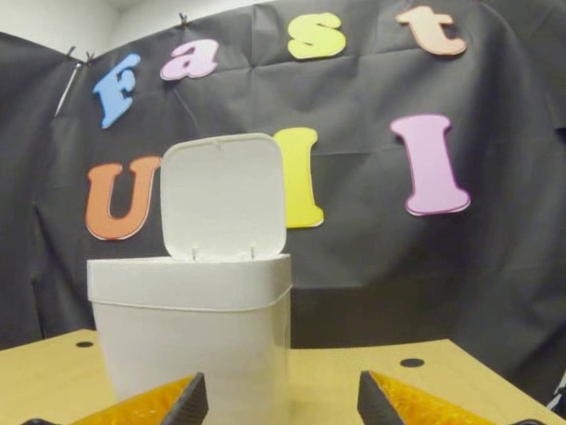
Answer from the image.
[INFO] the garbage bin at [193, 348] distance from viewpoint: 24.5 cm.
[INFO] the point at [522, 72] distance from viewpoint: 65.1 cm.
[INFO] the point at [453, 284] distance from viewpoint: 66.8 cm.
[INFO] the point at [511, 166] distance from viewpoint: 65.0 cm.
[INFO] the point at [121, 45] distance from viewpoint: 112.9 cm.
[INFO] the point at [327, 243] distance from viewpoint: 76.0 cm.
